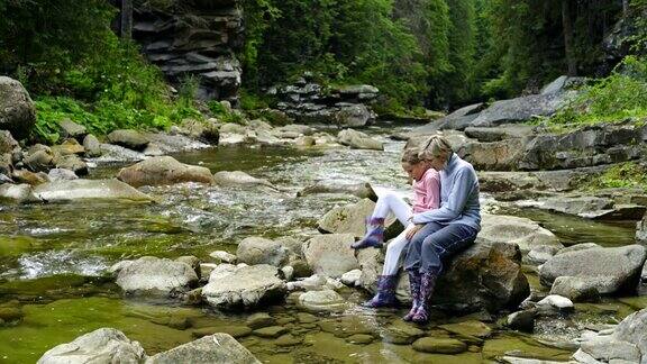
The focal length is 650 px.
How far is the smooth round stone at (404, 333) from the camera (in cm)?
476.2
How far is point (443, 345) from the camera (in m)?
4.480
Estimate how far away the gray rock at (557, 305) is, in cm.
527.3
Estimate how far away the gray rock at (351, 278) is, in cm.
618.0
